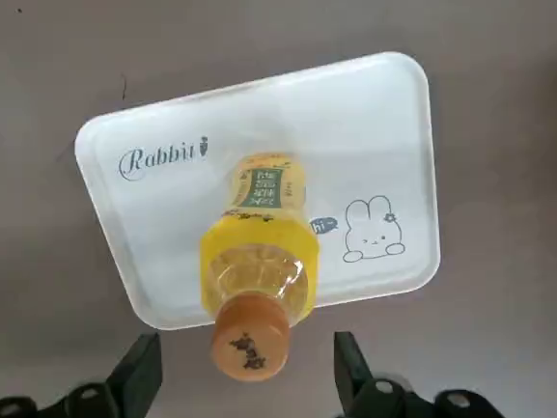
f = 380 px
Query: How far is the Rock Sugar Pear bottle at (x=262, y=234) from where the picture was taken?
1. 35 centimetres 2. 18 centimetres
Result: 2
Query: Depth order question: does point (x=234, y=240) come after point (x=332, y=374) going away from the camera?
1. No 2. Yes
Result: 1
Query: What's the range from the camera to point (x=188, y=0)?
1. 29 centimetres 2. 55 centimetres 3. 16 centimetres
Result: 1
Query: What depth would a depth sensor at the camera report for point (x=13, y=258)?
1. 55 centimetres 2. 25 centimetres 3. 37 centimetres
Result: 3
